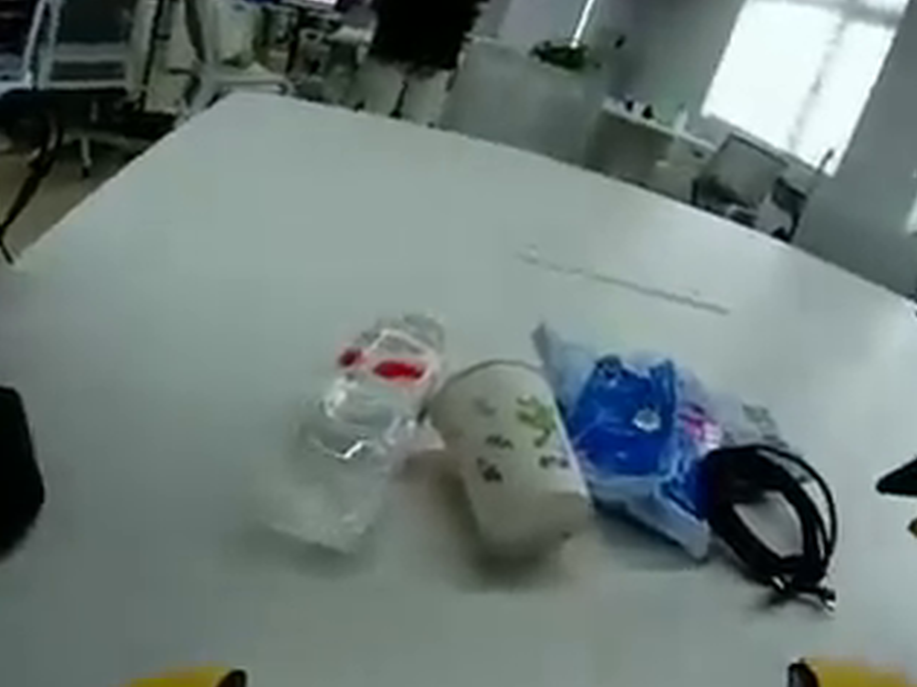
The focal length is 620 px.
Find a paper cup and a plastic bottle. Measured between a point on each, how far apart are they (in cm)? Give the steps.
Paper cup: at (493, 417), depth ≈ 29.3 cm
Plastic bottle: at (353, 438), depth ≈ 27.7 cm
Offset in the image plane ≈ 6.5 cm
Depth offset = 29.3 − 27.7 = 1.6 cm
Straight-line distance = √(offset in the image plane² + depth offset²) = √(6.5² + 1.6²) = 6.7 cm
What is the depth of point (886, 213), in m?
2.67
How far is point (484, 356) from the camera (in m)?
0.45
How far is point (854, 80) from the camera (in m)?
2.91
